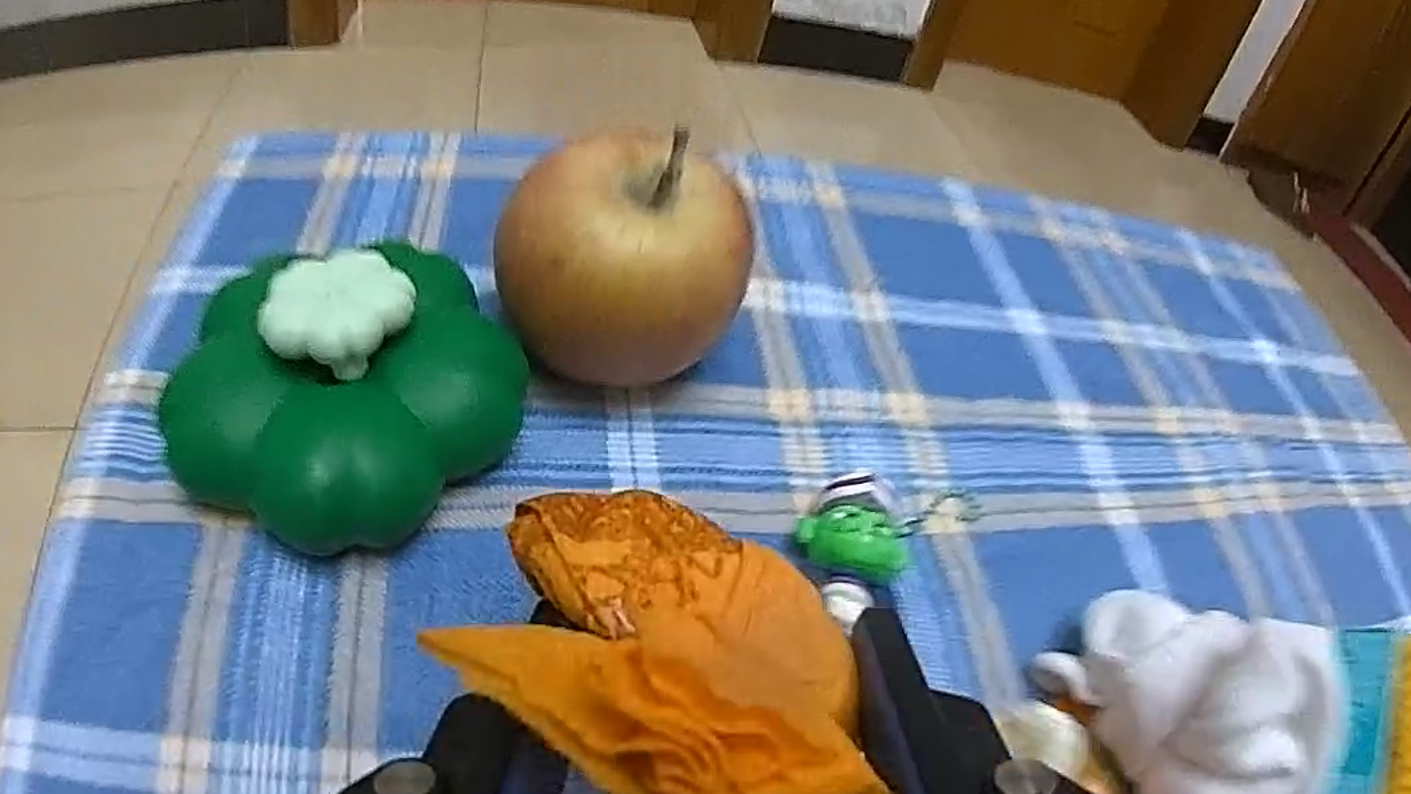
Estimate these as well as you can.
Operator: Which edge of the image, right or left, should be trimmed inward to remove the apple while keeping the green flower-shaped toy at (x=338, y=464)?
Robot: right
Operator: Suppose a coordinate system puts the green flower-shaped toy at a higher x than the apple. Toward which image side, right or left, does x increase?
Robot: left
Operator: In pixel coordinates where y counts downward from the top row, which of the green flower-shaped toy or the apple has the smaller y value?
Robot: the apple
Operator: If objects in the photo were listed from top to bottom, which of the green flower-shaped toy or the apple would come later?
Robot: the green flower-shaped toy
